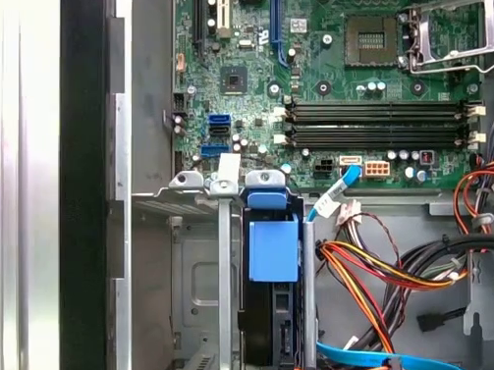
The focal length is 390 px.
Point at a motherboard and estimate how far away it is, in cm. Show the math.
Location: (297, 82)
Endpoints: (175, 91), (480, 91)
Apparent size = 480 - 175 = 305 px
True size ≈ 24.2 cm
Depth = focal length · true size / apparent size = 390 · 24.2 / 305 = 30.9 cm
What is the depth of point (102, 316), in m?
0.153
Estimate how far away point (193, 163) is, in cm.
30.6
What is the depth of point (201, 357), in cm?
30.0
